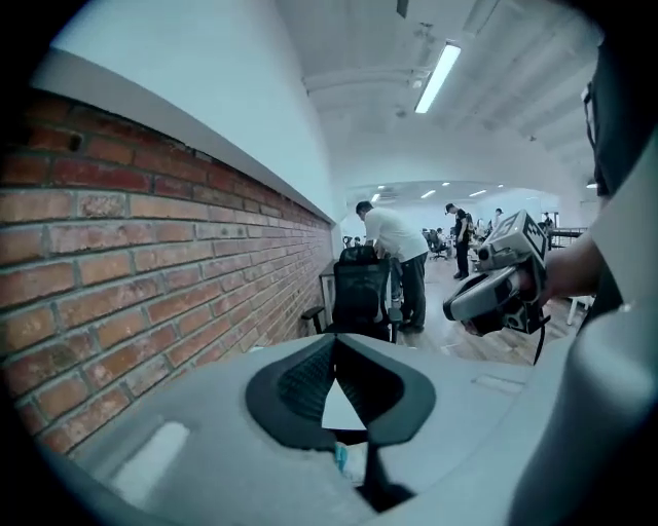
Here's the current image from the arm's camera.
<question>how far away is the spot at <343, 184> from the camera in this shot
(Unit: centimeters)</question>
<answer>Close to 280.7 cm.</answer>
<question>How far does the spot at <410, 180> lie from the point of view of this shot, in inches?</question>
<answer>102.5 in from the camera.</answer>
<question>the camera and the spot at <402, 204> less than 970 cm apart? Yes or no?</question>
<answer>yes</answer>
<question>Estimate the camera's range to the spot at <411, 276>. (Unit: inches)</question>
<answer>I'd say 57.9 in.</answer>
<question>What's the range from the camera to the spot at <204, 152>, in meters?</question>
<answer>It's 0.347 m away.</answer>
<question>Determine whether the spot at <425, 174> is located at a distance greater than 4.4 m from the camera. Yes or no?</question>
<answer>no</answer>
